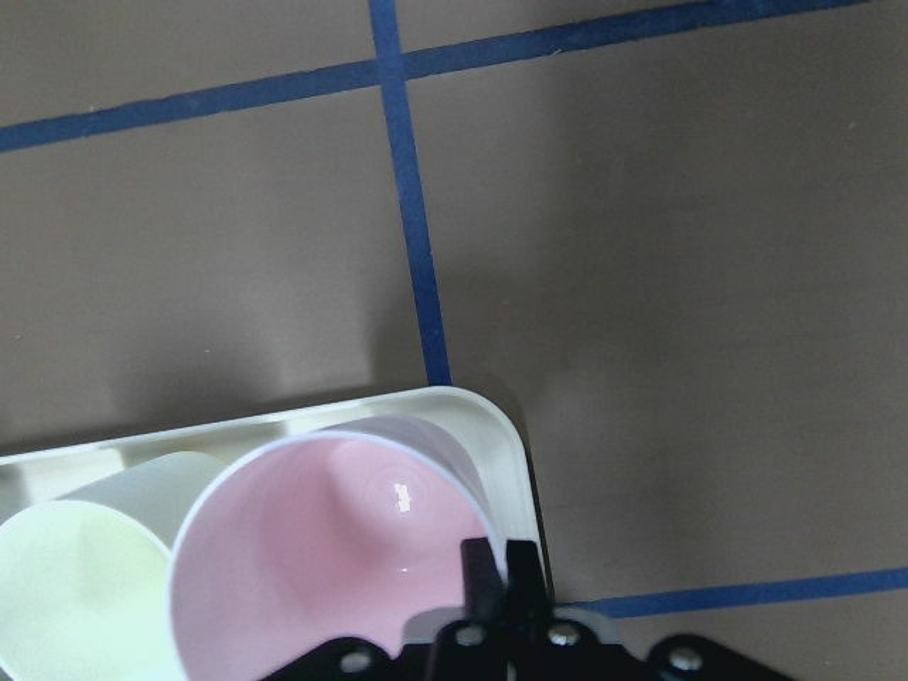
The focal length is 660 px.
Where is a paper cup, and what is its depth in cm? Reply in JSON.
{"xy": [329, 532], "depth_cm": 21.8}
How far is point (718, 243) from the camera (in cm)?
26.3
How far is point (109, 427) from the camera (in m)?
0.291
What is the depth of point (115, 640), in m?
0.244
